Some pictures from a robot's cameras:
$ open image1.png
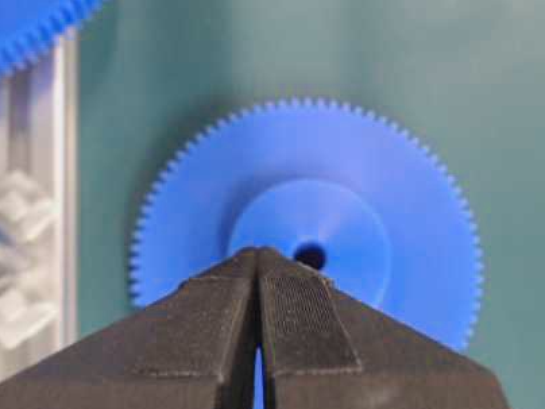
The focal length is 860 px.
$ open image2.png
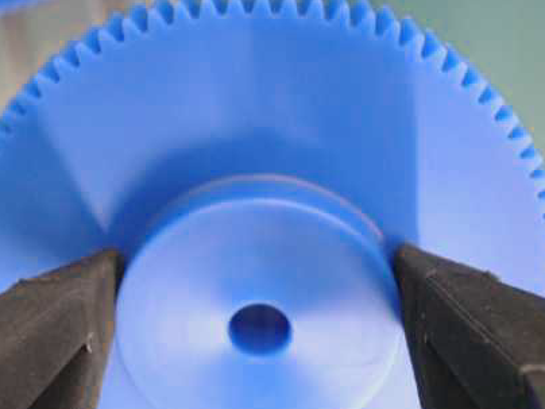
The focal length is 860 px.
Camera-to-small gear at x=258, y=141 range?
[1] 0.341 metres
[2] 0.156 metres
[2]
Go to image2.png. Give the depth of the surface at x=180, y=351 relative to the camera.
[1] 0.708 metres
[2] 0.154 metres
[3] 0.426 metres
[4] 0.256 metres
[2]
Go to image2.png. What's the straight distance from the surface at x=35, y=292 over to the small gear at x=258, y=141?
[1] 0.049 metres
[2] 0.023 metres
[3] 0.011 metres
[1]
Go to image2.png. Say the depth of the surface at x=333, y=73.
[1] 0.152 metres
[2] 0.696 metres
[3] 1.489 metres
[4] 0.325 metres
[1]
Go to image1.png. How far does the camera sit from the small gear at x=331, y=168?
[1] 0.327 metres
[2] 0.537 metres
[1]
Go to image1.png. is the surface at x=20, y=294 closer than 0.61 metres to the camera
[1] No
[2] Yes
[2]
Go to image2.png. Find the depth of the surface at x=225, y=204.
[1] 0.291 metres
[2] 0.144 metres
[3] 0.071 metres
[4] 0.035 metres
[2]
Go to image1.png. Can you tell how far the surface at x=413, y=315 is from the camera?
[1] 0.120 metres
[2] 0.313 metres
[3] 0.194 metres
[2]
